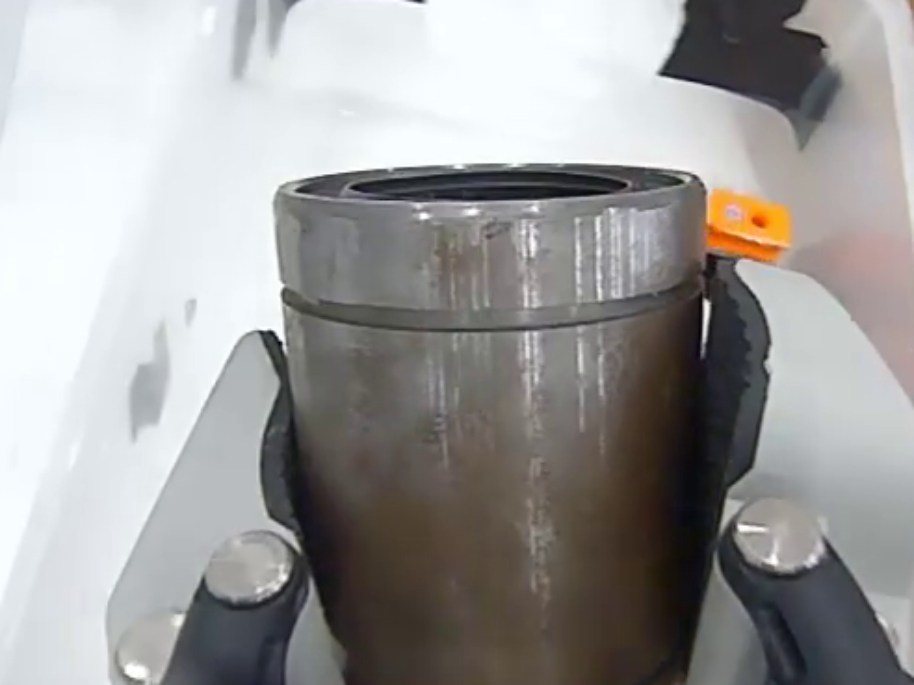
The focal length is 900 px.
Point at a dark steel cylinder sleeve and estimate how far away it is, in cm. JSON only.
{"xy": [489, 511], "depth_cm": 9.7}
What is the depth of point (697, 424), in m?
0.109
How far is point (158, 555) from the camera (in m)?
0.092
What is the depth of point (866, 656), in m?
0.078
